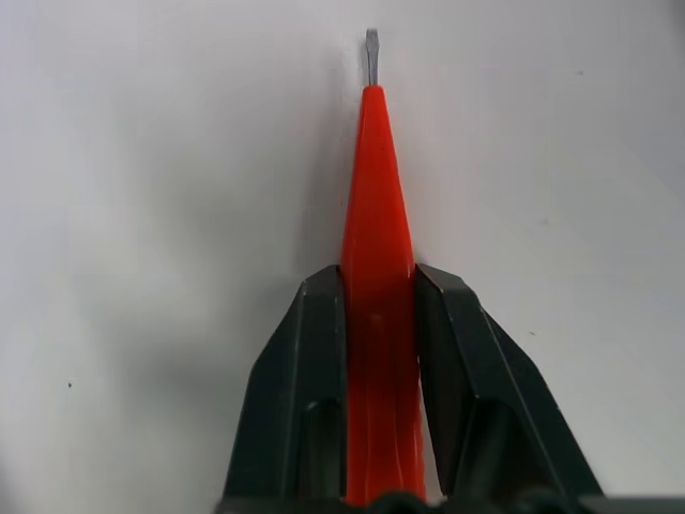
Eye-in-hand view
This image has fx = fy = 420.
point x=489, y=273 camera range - 0.102 m
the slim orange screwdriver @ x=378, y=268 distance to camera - 0.088 m
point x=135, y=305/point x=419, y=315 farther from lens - point x=135, y=305
